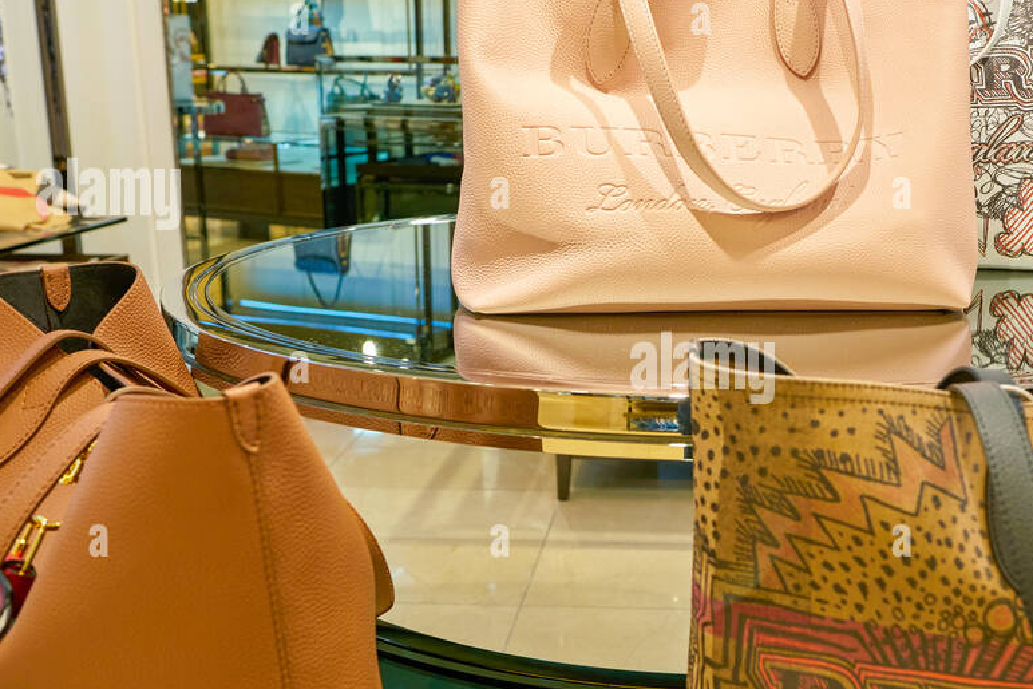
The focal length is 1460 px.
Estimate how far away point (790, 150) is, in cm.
111.3
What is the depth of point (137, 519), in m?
0.79
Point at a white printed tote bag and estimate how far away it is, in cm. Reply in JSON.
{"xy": [1017, 46], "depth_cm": 125.9}
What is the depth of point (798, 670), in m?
0.86
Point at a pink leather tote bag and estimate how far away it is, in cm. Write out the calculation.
Position in the image: (708, 131)
Endpoints: (463, 115), (964, 146)
Apparent size = sqrt((964 - 463)^2 + (146 - 115)^2) = 502 px
Real size ≈ 38.1 cm
Depth = focal length * real size / apparent size = 1460 * 38.1 / 502 = 110.8 cm
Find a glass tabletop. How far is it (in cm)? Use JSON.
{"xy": [634, 357], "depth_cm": 101.5}
